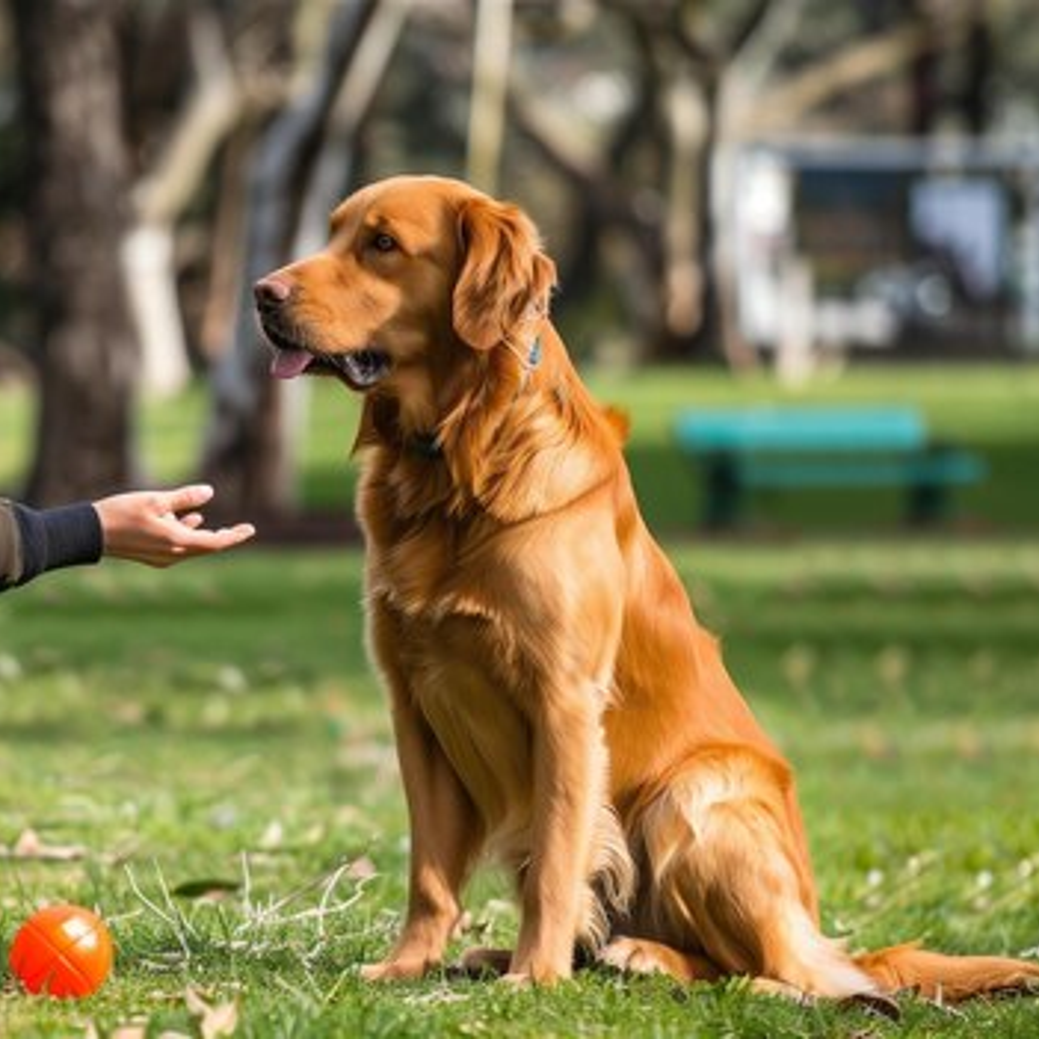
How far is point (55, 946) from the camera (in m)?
8.999
